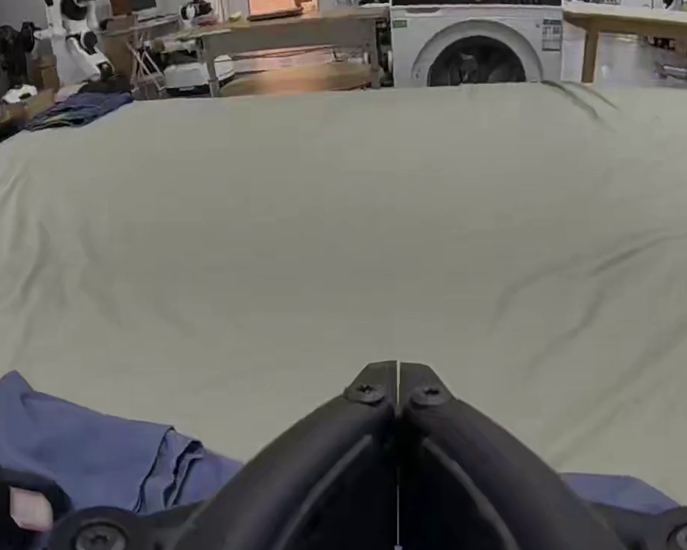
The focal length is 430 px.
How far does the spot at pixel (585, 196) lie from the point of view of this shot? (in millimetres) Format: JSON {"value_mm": 459}
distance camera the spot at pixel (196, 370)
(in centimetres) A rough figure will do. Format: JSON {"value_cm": 32}
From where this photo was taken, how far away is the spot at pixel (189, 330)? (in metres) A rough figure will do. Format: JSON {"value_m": 0.36}
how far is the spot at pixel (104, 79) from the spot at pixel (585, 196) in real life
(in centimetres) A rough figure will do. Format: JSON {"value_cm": 397}
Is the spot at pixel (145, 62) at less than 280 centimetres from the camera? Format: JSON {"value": false}
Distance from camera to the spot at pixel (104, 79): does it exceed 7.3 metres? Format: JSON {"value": false}
